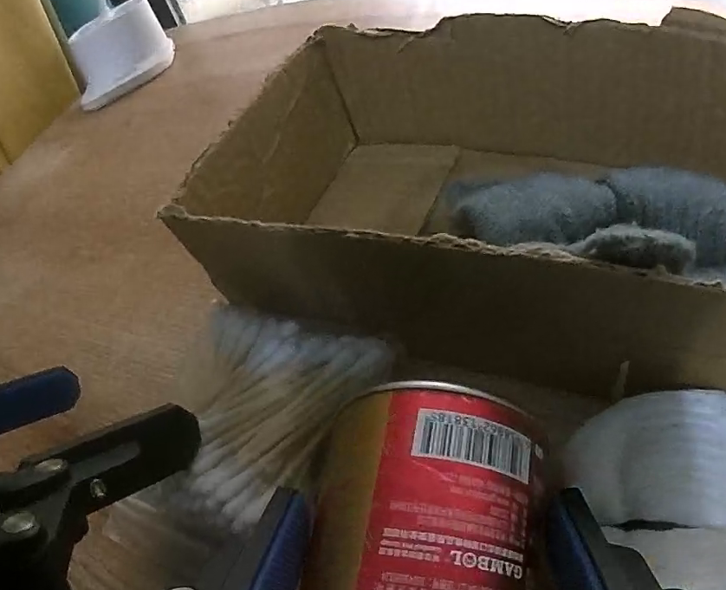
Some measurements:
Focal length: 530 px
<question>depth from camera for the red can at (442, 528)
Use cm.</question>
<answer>9.1 centimeters</answer>
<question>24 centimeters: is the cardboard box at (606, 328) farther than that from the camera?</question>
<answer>no</answer>
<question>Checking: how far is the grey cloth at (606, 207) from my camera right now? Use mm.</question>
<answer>147 millimeters</answer>
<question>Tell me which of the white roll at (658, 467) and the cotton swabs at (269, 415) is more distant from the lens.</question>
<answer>the cotton swabs</answer>
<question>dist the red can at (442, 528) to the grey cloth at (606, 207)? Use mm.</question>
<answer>107 millimeters</answer>
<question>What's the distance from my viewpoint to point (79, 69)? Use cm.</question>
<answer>48.2 centimeters</answer>
